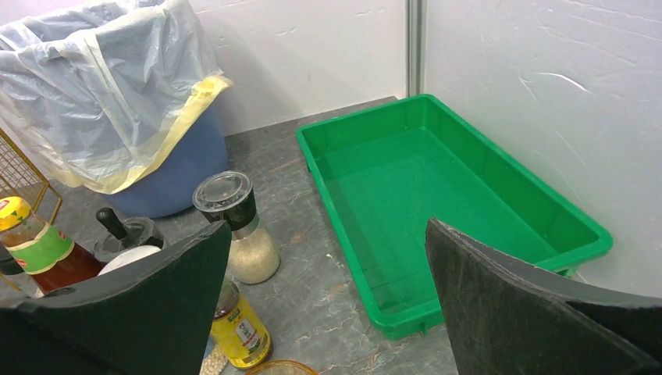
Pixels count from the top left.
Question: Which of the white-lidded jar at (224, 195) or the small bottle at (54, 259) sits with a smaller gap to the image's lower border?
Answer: the small bottle

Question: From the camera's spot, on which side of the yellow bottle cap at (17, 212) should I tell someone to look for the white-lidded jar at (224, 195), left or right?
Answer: right

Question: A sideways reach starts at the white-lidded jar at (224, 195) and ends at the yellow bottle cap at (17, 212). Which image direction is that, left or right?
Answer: left

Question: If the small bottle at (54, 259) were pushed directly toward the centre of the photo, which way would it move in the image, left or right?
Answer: right

